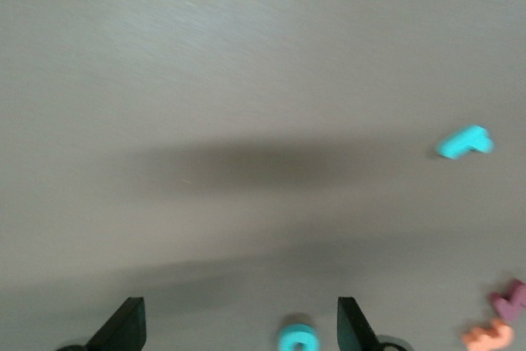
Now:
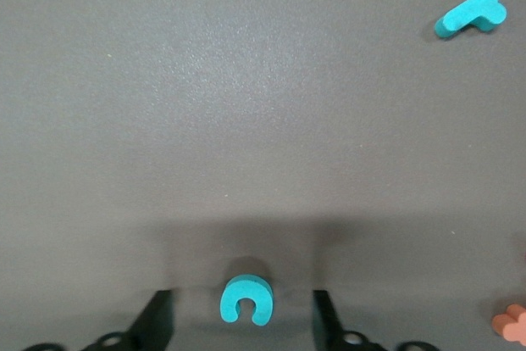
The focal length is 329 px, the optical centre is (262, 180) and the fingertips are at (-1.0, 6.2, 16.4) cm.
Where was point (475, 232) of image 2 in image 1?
[453, 284]
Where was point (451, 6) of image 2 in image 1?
[447, 134]
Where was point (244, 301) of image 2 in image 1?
[298, 345]
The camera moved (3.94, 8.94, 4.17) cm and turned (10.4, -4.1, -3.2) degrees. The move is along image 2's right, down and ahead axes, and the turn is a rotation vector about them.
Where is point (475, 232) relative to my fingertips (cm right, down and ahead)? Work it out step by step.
In image 1: (453, 284)
Lens distortion: small
Without the rotation = (453, 284) rotated by (-10.4, 4.1, 3.2) degrees = (495, 375)
Disparity in y = 375 - 232 = 143 px
Pixels from centre = 375 - 180 = 195 px
Depth = (focal length * move down - pixels from centre * move ahead) / disparity = (329 * 8.94 - 195 * 4.17) / 143 = (2941.26 - 813.15) / 143 = 2128.11 / 143 = 14.9 cm
Right of the camera = (x - centre x) * depth / focal length = (475 - 262) * 14.9 / 329 = 9.6 cm
Down from the camera = (y - centre y) * depth / focal length = (232 - 180) * 14.9 / 329 = 2.4 cm
From the fingertips = (right, down, depth) - fingertips = (9.6, 2.4, 14.9) - (-1.0, 6.2, 16.4) = (10.6, -3.8, -1.5) cm
If I closed now, would that point be between the fingertips? no
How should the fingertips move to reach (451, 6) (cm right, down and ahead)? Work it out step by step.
In image 1: (447, 134)
Lens distortion: small
Without the rotation = (447, 134) rotated by (-10.4, 4.1, 3.2) degrees = (479, 205)
Disparity in y = 205 - 6 = 199 px
Pixels from centre = 205 - 180 = 25 px
Depth = (focal length * move down - pixels from centre * move ahead) / disparity = (329 * 8.94 - 25 * 4.17) / 199 = (2941.26 - 104.25) / 199 = 2837.01 / 199 = 14.3 cm
Right of the camera = (x - centre x) * depth / focal length = (451 - 262) * 14.3 / 329 = 8.2 cm
Down from the camera = (y - centre y) * depth / focal length = (6 - 180) * 14.3 / 329 = -7.6 cm
From the fingertips = (right, down, depth) - fingertips = (8.2, -7.6, 14.3) - (-1.0, 6.2, 16.4) = (9.2, -13.8, -2.1) cm
If I closed now, would that point be between the fingertips? no
